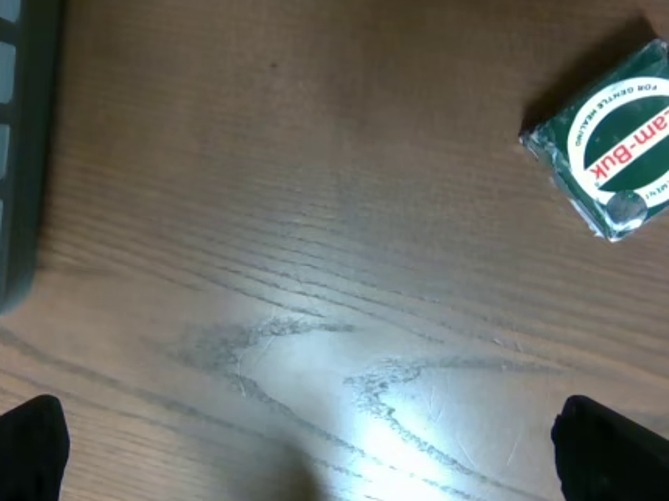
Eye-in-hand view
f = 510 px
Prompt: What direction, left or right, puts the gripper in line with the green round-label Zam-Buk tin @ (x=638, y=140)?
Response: From what I can see, right.

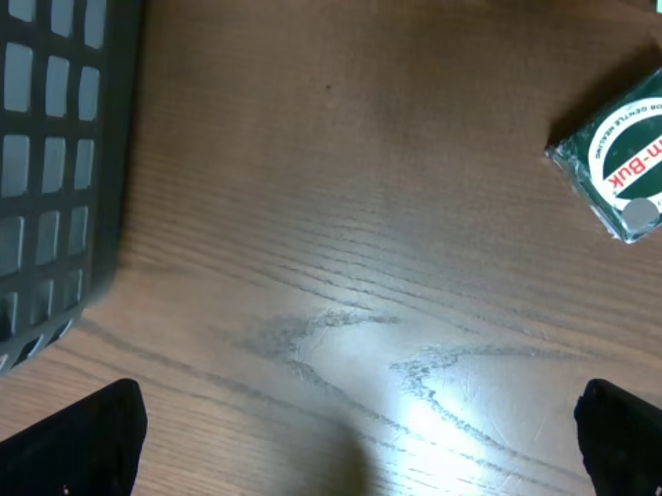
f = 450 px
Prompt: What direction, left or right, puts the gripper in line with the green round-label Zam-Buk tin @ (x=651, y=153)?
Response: From what I can see, right.

